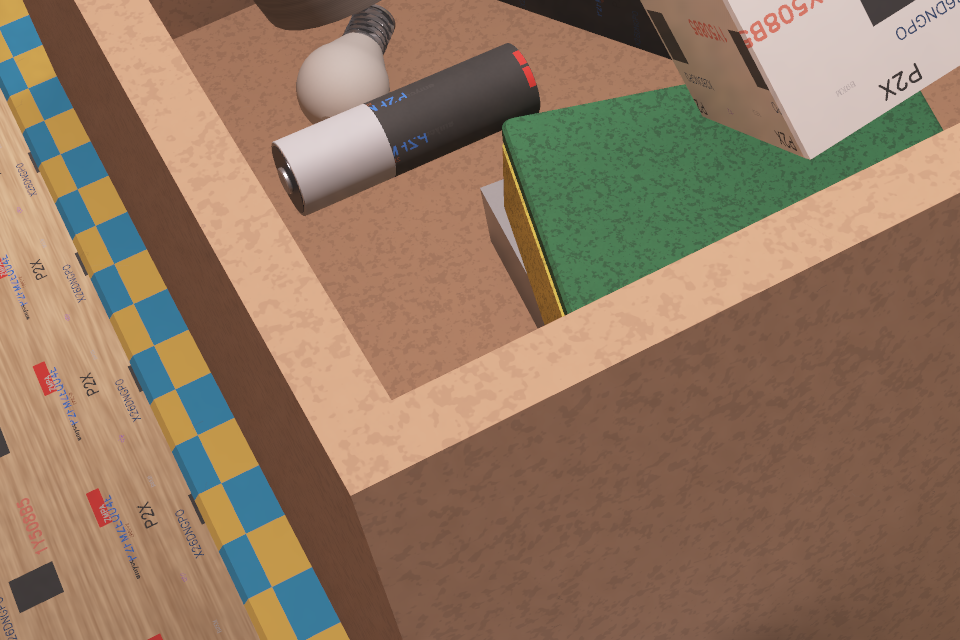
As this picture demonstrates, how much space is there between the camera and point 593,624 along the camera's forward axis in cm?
32.2

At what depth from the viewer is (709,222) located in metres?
0.43

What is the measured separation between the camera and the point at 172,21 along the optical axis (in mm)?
666

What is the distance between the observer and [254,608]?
0.51 meters

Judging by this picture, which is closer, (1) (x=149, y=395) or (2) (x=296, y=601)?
(2) (x=296, y=601)

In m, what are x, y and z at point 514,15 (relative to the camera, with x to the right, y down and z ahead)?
(0.013, -0.116, 0.652)

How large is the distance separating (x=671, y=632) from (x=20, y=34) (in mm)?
454

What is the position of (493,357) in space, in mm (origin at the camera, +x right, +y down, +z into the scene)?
(2, 6, 272)

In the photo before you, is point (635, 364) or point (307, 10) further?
point (307, 10)

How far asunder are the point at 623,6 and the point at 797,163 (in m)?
0.20

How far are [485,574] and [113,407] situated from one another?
137.3 cm

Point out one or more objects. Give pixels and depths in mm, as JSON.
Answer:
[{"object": "bulb", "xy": [347, 67], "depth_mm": 599}]

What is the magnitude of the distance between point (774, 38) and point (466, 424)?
0.15 meters

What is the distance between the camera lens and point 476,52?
0.64 metres

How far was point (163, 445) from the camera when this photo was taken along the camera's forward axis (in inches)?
62.31

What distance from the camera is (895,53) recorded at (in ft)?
1.25

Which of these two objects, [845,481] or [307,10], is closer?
[845,481]

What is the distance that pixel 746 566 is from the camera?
0.34 meters
